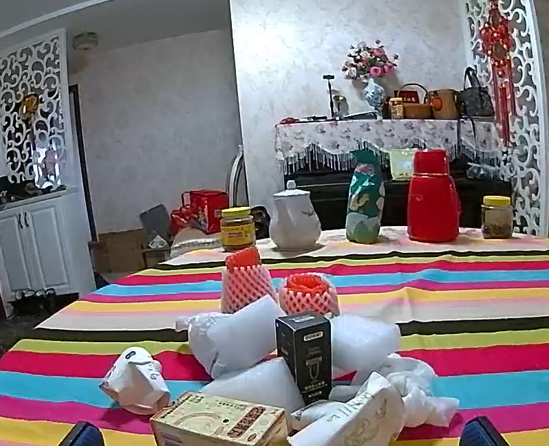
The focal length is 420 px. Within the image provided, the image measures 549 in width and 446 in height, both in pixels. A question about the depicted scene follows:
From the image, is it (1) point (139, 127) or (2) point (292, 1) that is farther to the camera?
(1) point (139, 127)

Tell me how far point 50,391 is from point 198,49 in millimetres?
4114

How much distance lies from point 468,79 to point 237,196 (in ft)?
6.523

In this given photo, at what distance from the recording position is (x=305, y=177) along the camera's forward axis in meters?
2.773

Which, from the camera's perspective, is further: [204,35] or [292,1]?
[204,35]

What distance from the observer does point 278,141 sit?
276.9cm

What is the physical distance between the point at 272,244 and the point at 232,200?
82.74 inches

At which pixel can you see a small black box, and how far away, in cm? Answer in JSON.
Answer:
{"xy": [305, 356], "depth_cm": 37.0}

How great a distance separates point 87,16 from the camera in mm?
3144

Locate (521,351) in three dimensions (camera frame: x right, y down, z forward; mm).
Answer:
(300, 143, 432)

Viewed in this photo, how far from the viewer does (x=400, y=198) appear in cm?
263.6

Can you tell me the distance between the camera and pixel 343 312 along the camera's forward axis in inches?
24.39

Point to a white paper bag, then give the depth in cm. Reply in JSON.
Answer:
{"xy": [353, 443], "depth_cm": 26.0}

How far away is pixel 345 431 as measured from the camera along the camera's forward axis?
0.258 metres

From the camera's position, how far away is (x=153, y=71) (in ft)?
13.402

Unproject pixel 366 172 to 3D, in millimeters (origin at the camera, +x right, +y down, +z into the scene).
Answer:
(231, -132, 1064)

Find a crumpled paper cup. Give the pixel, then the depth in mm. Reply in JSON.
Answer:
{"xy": [137, 380], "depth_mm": 390}

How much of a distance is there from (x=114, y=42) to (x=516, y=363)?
4.517 metres

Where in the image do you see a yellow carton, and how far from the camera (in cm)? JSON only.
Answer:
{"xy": [221, 443], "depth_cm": 26.3}

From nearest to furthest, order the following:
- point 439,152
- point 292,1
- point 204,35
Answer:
point 439,152
point 292,1
point 204,35

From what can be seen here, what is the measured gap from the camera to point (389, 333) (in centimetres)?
37.0
